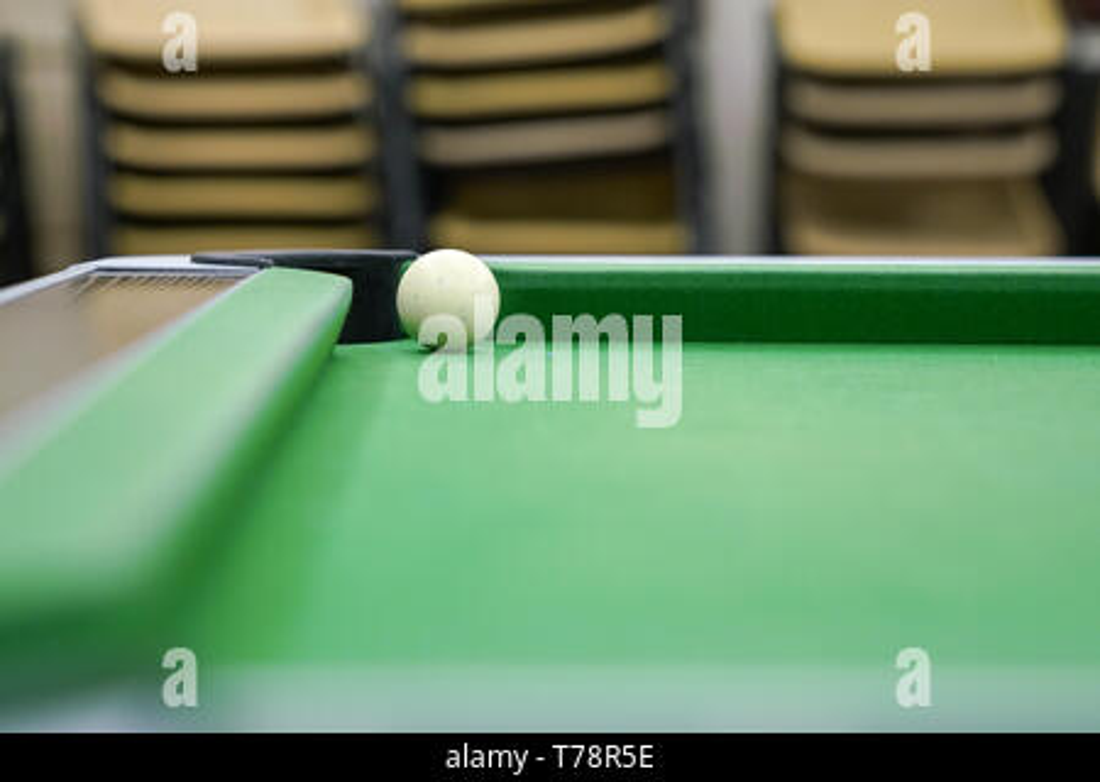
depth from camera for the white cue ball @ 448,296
about 1096 millimeters
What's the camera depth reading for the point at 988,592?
about 720 millimeters
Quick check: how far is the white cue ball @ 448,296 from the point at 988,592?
about 454 millimeters
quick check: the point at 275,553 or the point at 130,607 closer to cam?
the point at 130,607
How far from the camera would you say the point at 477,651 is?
about 678 millimeters
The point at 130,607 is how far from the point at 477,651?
about 128 millimeters
